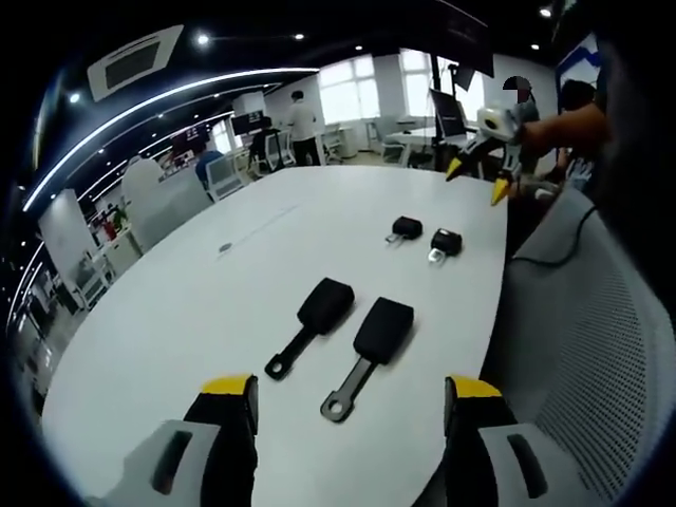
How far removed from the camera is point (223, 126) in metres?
4.542

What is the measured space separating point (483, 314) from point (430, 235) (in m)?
0.203

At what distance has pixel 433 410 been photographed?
0.185 metres

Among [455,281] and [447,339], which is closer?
[447,339]

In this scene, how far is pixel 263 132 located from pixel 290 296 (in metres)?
3.191

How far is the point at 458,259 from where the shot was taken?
13.83 inches

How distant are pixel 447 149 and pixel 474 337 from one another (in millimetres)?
847

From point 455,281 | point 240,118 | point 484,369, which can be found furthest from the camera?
point 240,118

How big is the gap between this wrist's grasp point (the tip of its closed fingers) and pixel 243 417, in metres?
0.066

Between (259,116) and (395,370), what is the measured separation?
4133mm

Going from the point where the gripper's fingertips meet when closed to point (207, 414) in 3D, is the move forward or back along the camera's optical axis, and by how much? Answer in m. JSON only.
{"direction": "back", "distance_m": 0.055}

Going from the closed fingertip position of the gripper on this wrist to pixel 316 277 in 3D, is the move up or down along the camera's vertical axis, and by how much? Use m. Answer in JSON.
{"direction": "up", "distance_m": 0.043}

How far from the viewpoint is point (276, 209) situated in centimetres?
64.6

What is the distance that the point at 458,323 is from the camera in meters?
0.259

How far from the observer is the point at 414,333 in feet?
0.862

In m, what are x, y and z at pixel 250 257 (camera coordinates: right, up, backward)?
(-0.216, 0.024, -0.459)

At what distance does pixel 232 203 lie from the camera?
820 millimetres

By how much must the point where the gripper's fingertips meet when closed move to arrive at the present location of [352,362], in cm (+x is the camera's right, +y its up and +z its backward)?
(0.0, -5.2, -13.1)

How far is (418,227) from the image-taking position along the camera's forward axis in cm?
41.3

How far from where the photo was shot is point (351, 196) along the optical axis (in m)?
0.620

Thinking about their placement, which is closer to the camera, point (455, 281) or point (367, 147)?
point (455, 281)

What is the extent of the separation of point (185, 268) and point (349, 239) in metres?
0.443

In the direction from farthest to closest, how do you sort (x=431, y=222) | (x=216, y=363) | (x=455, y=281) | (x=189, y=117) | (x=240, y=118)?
(x=189, y=117)
(x=240, y=118)
(x=431, y=222)
(x=455, y=281)
(x=216, y=363)

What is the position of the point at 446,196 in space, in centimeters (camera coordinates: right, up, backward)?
(26.5, 19.4, -54.7)

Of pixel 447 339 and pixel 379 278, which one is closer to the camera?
pixel 447 339

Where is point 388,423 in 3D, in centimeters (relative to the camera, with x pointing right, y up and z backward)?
(4.0, -15.6, -18.5)

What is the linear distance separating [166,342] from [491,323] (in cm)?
53.5
